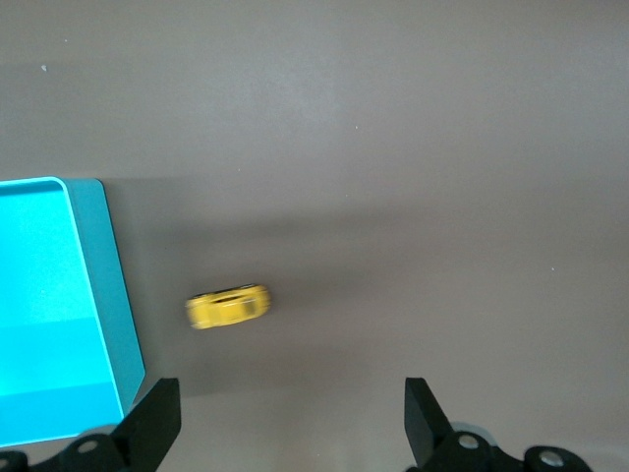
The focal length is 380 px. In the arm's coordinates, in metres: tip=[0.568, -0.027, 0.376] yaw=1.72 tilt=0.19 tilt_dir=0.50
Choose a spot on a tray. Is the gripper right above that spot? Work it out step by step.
Tray: at (110, 305)
Where the gripper would land: (291, 213)
Offset right in the picture ≈ -0.234 m
Offset up in the picture ≈ -0.097 m
Picture right, in the arm's axes = (cos(yaw), sin(yaw)) = (cos(1.72), sin(1.72)) = (-0.149, 0.989)
Picture up, in the arm's axes = (-sin(yaw), cos(yaw)) = (-0.989, -0.149)
Move = offset right × picture right + offset up × picture up = -0.234 × (-0.149, 0.989) + (-0.097) × (-0.989, -0.149) = (0.131, -0.217) m
Target = tip + move = (0.568, -0.027) + (0.131, -0.217) = (0.699, -0.244) m
Length of the move = √(0.131² + (-0.217)²) = 0.253 m
Lined up (within 0.02 m)? 0.253 ≥ 0.02, so no
